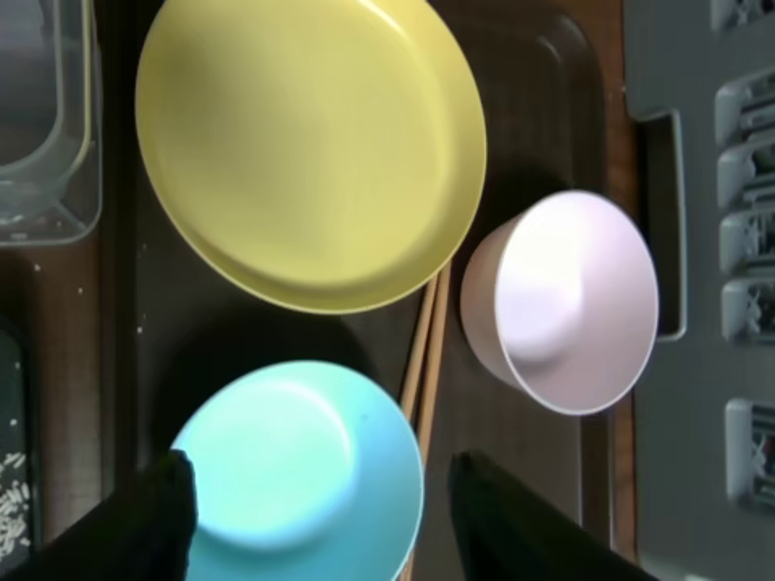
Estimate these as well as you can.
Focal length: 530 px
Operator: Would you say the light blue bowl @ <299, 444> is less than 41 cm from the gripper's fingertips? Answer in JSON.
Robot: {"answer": true}
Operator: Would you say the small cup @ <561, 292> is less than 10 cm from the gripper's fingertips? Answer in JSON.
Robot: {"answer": false}
